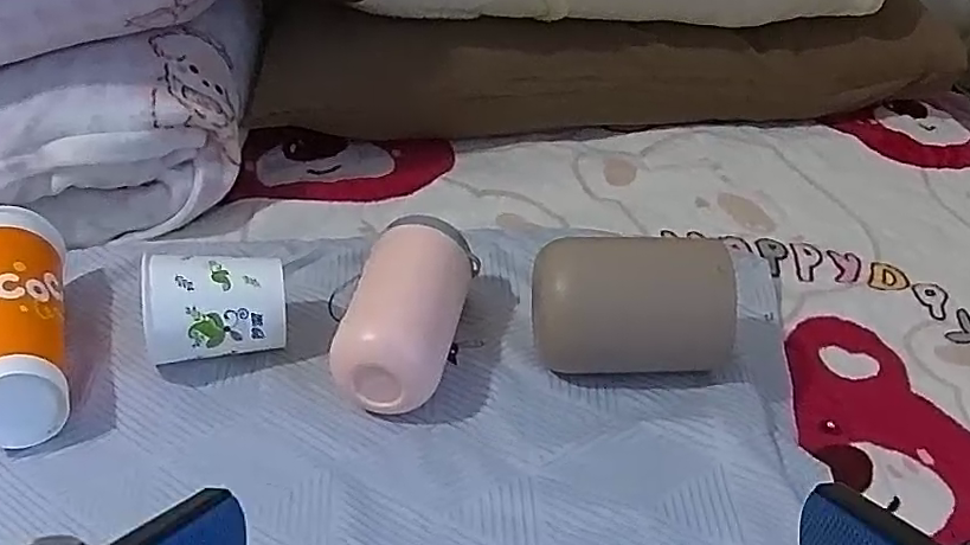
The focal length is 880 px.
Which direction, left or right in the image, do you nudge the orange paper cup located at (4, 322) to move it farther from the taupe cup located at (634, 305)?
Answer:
Left
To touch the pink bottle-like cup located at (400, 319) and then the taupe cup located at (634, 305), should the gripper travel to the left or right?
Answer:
Right
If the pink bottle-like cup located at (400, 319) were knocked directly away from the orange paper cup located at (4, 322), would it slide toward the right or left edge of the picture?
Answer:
Right
